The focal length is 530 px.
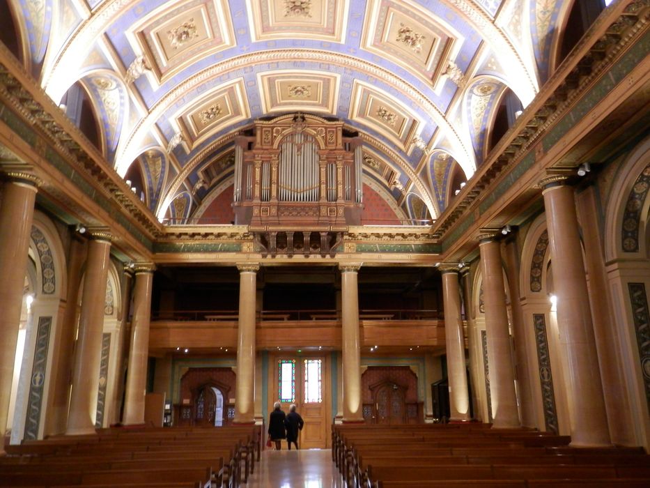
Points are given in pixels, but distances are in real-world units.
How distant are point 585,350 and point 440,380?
416 inches

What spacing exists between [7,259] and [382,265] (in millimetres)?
10874

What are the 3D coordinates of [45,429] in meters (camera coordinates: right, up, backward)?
(-6.13, -4.08, -11.55)

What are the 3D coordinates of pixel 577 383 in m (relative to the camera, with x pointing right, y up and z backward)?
(4.20, -2.32, -8.77)

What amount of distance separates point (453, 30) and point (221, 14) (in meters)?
5.47

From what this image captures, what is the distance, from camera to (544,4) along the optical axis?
379 inches

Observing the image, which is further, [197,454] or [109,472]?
[197,454]

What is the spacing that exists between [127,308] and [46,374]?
4.43 m

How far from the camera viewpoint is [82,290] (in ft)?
43.2

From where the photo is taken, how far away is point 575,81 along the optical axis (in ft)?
27.3

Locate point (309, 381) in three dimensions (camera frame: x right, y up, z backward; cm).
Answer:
(-56, -504, -1928)

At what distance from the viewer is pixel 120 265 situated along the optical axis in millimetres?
15633

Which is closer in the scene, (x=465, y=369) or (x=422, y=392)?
(x=465, y=369)

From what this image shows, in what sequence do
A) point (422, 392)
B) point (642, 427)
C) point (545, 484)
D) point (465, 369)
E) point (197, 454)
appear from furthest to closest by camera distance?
point (422, 392), point (465, 369), point (642, 427), point (197, 454), point (545, 484)

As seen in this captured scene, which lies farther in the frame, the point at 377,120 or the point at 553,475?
the point at 377,120

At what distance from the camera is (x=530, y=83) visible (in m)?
10.2

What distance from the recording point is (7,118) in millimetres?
8438

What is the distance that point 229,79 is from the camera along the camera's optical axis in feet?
49.3

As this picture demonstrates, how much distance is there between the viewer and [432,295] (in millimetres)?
21062

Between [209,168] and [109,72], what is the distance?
6.79 metres

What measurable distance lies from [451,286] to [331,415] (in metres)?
6.59

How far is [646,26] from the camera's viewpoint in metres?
6.80

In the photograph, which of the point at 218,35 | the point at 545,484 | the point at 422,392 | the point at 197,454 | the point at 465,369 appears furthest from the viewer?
the point at 422,392
